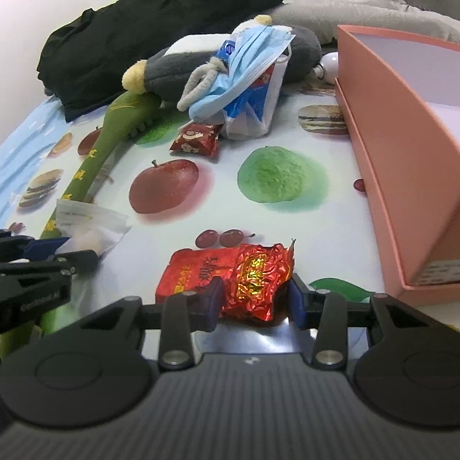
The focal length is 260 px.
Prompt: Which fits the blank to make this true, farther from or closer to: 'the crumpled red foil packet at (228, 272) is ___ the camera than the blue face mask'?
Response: closer to

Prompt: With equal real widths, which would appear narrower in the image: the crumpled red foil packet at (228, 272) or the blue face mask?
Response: the blue face mask

